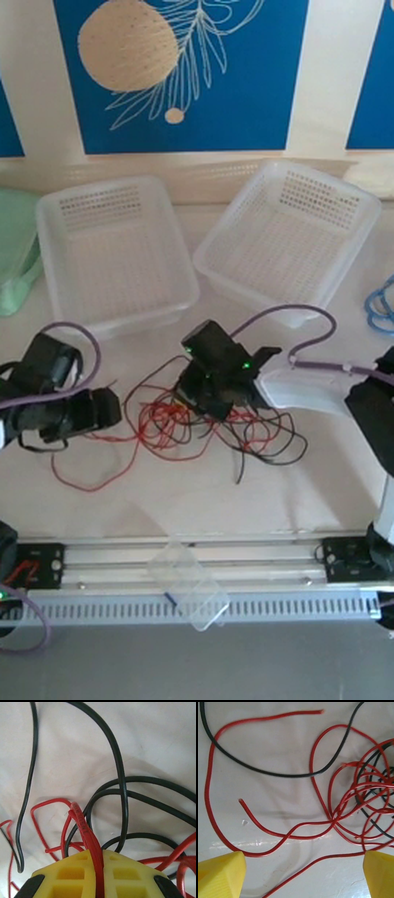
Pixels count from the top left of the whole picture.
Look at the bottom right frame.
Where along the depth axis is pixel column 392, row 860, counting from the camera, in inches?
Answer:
3.0
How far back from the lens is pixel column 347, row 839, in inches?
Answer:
8.1
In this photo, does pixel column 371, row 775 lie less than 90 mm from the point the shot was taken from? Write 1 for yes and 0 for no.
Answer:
0
